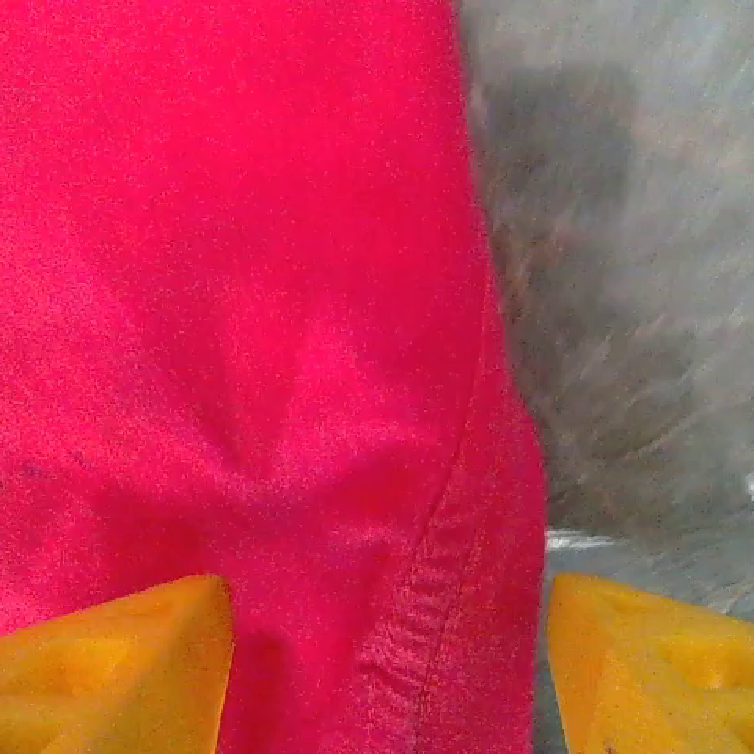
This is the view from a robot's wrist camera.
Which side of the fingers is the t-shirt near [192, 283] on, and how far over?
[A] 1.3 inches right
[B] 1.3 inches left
B

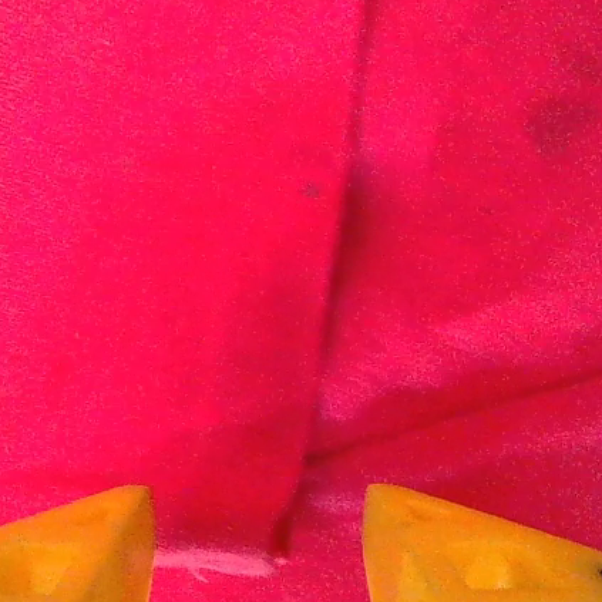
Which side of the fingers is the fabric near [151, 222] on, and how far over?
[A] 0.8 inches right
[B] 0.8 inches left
B

